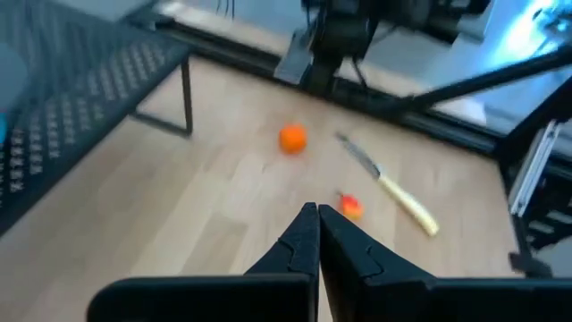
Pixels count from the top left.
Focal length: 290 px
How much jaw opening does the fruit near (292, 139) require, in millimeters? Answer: 40 mm
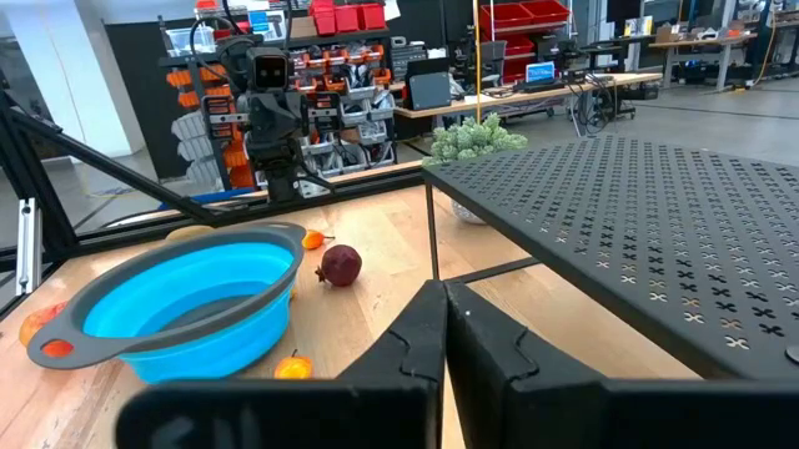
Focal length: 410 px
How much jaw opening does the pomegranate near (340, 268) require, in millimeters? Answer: 39 mm
